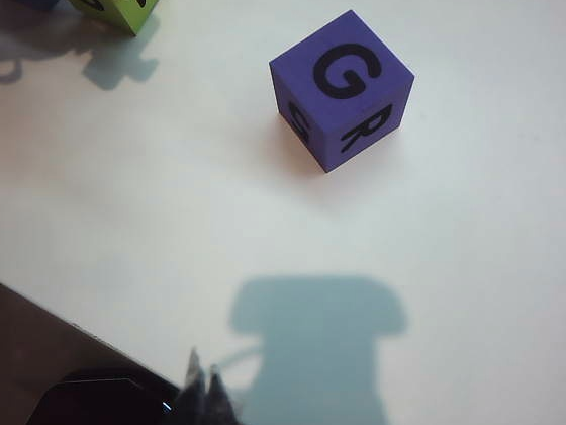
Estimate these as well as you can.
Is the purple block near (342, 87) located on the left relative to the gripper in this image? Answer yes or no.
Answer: no
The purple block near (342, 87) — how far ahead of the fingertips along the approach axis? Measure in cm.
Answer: 15.4
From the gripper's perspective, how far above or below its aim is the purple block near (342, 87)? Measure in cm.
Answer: up: 1.4
